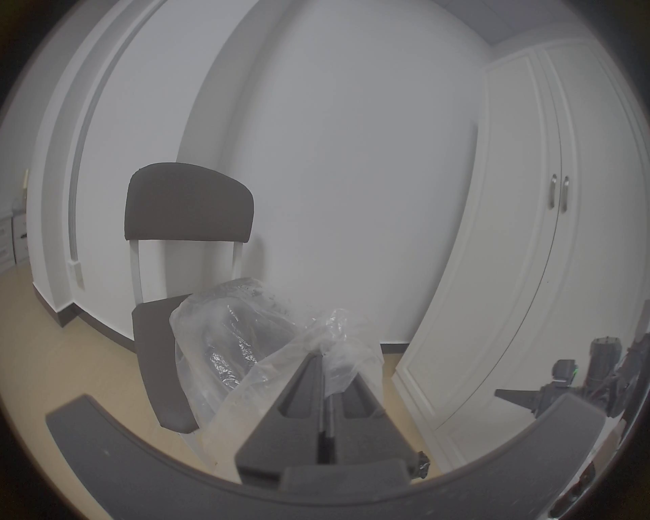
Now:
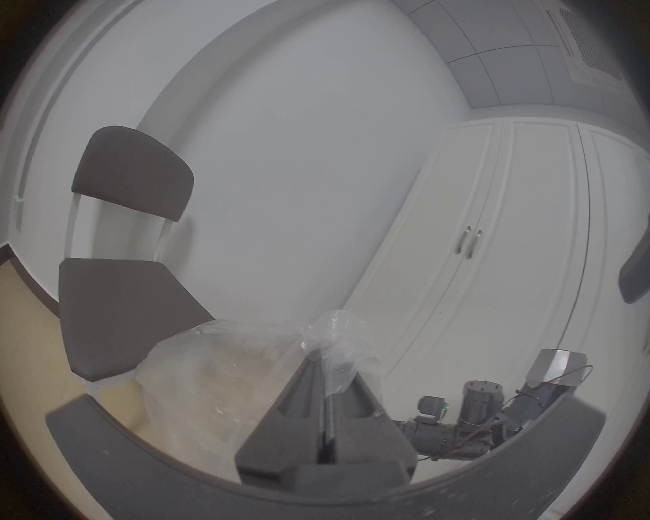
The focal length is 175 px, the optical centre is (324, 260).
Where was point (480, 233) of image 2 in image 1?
[568, 179]
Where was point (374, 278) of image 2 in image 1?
[464, 255]
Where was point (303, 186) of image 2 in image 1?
[363, 173]
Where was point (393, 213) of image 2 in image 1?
[462, 178]
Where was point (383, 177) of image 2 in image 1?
[440, 142]
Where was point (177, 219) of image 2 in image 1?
[246, 240]
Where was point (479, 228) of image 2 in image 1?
[564, 174]
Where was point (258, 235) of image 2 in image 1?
[330, 236]
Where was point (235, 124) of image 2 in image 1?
[274, 131]
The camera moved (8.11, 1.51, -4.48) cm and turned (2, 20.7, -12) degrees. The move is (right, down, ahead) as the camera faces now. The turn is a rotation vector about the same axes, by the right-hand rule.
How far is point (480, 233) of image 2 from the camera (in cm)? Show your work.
In image 1: (568, 179)
Lens distortion: too large to triangulate
Depth ≈ 47.5 cm
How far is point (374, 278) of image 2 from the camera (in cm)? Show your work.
In image 1: (464, 255)
Lens distortion: too large to triangulate
Depth ≈ 80.2 cm
